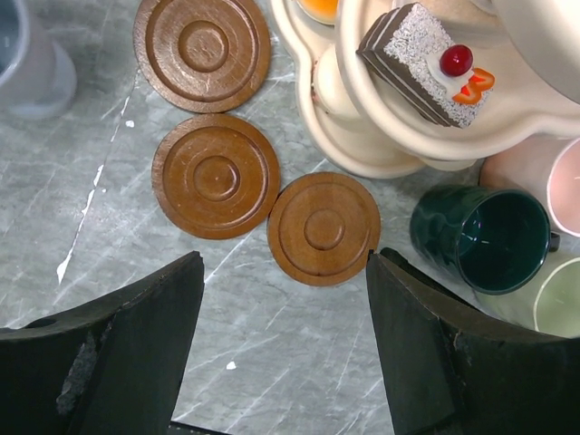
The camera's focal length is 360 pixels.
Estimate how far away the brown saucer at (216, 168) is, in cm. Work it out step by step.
Physical size ≈ 10.9 cm
Edge pixels: (152, 176), (279, 176)
Size in the image = 279 − 152 = 127 px
Distance = focal length × physical size ÷ size in the image = 360 × 10.9 ÷ 127 = 30.9 cm
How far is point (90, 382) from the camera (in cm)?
6.9
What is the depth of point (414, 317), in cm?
8.6
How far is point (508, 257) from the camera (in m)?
0.323
